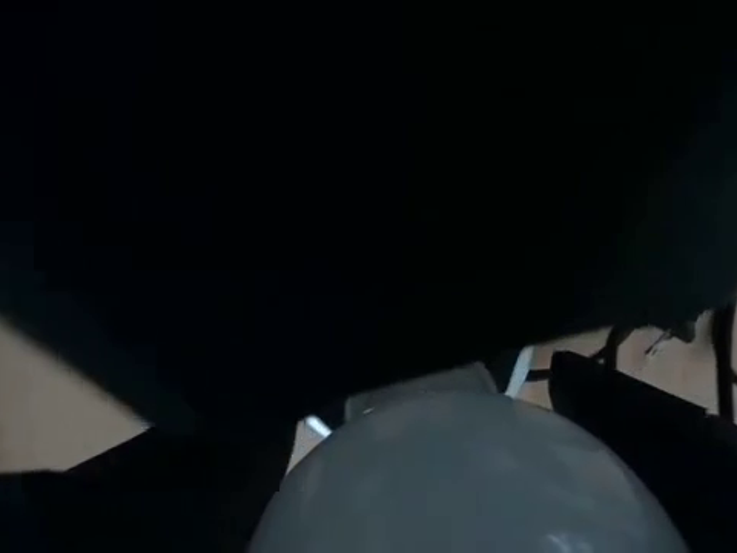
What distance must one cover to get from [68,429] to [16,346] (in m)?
0.038

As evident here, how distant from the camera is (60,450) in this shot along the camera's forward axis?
0.198 meters

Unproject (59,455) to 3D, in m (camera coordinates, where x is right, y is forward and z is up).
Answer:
(-0.123, 0.198, -0.071)

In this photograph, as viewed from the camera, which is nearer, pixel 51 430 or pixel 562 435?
pixel 562 435

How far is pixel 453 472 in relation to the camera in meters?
0.053

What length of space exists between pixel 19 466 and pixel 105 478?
0.197m

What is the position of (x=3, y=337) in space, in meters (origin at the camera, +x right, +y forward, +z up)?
(-0.137, 0.188, -0.023)

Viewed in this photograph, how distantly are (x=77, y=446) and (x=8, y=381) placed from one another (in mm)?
36

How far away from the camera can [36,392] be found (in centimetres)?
19.3

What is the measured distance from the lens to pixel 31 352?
19.0 centimetres

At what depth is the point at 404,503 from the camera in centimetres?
5.1

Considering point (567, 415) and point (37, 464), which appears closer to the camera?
point (567, 415)

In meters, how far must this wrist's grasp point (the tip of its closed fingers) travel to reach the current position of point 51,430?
0.168

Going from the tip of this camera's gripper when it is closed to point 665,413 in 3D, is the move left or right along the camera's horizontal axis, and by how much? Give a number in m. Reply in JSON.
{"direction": "right", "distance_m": 0.031}

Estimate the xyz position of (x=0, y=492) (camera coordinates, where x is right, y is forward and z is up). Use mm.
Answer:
(-26, 35, -15)

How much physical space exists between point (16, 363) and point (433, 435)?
0.195 m

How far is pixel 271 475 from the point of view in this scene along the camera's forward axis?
8.2 centimetres

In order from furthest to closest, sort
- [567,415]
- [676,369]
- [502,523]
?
[676,369] > [567,415] > [502,523]

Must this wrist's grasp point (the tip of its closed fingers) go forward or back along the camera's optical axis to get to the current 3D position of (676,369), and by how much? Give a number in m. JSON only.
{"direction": "forward", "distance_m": 0.069}

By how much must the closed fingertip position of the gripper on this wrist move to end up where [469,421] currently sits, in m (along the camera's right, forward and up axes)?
(-0.001, -0.051, 0.002)

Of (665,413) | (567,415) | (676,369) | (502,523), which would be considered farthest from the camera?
(676,369)

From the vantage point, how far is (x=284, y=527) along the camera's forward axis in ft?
0.182

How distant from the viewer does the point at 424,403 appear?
2.40 inches

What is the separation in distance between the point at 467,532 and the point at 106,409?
187 mm

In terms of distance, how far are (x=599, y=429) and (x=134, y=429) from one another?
17.8 cm

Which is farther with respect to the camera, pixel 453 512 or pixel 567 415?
pixel 567 415

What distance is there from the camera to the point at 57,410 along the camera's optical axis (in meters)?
0.194
